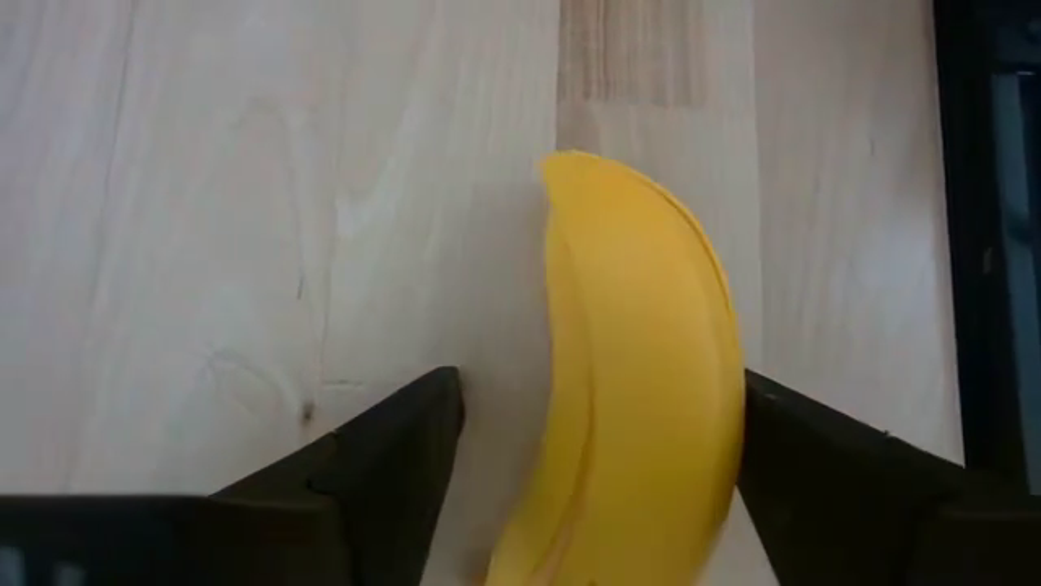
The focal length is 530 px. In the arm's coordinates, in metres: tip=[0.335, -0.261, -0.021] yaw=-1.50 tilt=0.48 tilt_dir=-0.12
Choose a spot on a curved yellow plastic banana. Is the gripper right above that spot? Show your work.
Curved yellow plastic banana: at (633, 375)
Spot straight below the gripper: (574, 390)
Error right in the image ≈ 0.006 m
Error up in the image ≈ 0.003 m
Image right, in the arm's axes = (cos(yaw), sin(yaw)) = (cos(-1.50), sin(-1.50)) = (0.071, -0.997)
Image up, in the arm's axes = (-sin(yaw), cos(yaw)) = (0.997, 0.071)
Move = error right · image right + error up · image up = 0.006 · (0.071, -0.997) + 0.003 · (0.997, 0.071) = (0.003, -0.006) m
Target = tip + move = (0.335, -0.261) + (0.003, -0.006) = (0.338, -0.267) m
Distance to move = √(0.003² + (-0.006)²) = 0.007 m
Lined up (within 0.02 m)? 0.007 < 0.02, so yes
